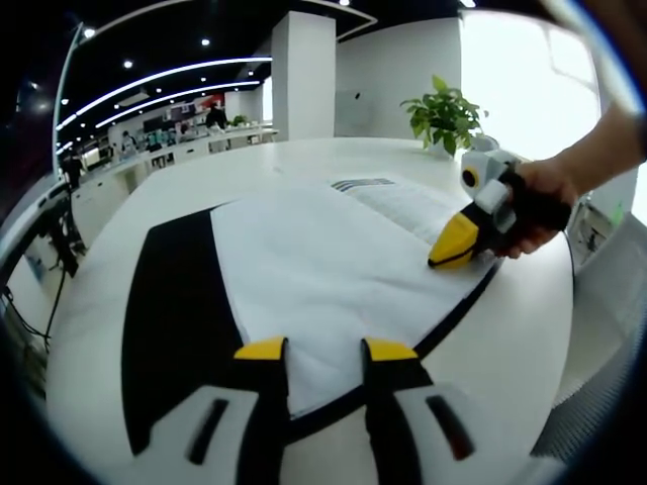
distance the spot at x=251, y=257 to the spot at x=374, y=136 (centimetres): 336.4
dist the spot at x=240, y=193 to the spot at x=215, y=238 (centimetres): 14.9
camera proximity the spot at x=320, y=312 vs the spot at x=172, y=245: spot at x=320, y=312
